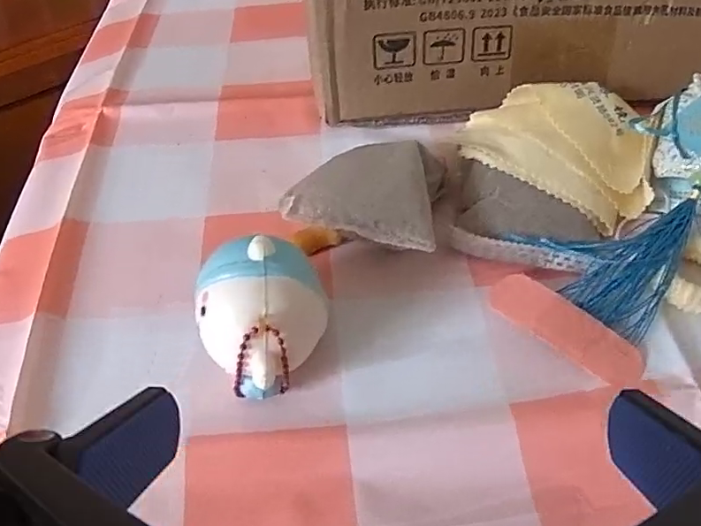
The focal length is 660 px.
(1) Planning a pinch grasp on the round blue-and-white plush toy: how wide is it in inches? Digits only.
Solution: 1.7
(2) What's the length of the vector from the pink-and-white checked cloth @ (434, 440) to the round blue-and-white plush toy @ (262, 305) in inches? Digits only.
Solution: 2.8
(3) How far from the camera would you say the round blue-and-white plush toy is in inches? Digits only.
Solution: 7.8
